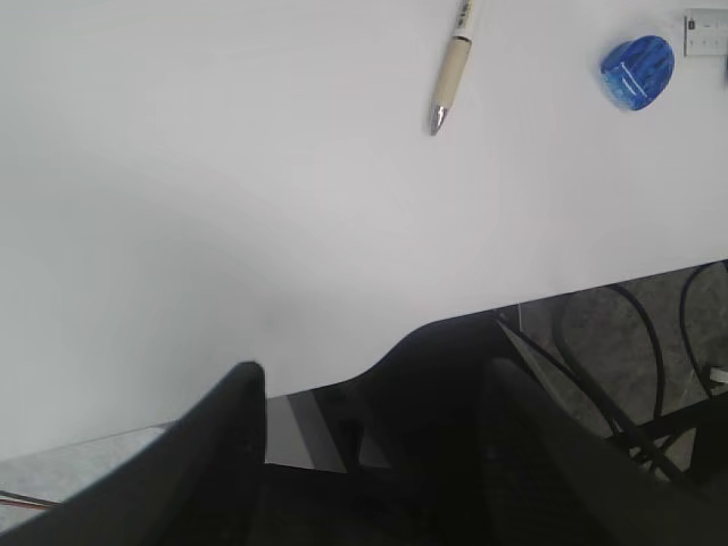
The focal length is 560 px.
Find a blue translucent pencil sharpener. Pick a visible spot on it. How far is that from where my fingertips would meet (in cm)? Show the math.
Where the fingertips would meet: pixel (374, 402), depth ~ 12.0 cm
Blue translucent pencil sharpener: pixel (638, 68), depth ~ 33.8 cm
Forward = object depth - fingertip depth = 33.8 - 12.0 = 21.8 cm
Right of the fingertips ~ 16.2 cm
Down from the fingertips ~ -14.3 cm
Straight-line distance = sqrt(forward**2 + right**2 + down**2) = sqrt(21.8**2 + 16.2**2 + (-14.3)**2) = 30.7 cm
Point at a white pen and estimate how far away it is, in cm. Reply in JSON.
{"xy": [461, 42], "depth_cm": 31.4}
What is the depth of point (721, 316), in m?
1.329
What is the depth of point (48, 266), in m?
0.283
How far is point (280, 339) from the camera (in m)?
0.318
